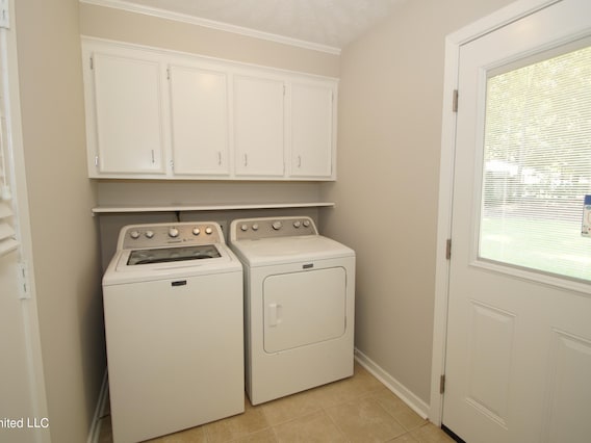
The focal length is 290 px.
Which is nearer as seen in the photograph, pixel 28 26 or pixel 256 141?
pixel 28 26

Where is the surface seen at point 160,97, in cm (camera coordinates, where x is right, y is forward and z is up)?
(-93, 195, 86)

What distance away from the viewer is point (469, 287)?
1.53 meters

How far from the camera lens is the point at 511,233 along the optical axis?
135 cm

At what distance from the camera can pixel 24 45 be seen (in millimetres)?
984

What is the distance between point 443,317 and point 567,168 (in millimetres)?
947

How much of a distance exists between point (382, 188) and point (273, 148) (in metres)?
0.93

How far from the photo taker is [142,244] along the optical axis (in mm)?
2024

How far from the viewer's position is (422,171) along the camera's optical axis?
174 centimetres

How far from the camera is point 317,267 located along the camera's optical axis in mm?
1941

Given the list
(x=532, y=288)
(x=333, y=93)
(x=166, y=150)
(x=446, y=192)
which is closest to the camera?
(x=532, y=288)

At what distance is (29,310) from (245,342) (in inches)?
49.0

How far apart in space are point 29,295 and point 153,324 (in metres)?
0.68

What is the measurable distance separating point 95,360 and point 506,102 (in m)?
2.71

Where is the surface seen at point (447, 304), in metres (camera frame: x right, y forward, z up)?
(0.87, 1.64, -0.47)

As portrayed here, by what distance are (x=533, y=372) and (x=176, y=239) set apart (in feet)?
7.09

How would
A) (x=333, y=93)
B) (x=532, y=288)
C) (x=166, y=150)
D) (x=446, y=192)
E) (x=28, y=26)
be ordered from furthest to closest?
(x=333, y=93) > (x=166, y=150) > (x=446, y=192) > (x=532, y=288) > (x=28, y=26)

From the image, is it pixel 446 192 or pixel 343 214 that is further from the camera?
pixel 343 214

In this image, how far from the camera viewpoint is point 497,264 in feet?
4.64

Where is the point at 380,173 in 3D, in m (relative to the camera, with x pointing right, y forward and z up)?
(0.61, 2.07, 0.35)

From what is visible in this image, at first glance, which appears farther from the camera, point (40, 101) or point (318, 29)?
point (318, 29)

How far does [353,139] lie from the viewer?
235 centimetres

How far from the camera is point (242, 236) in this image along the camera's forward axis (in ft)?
7.58
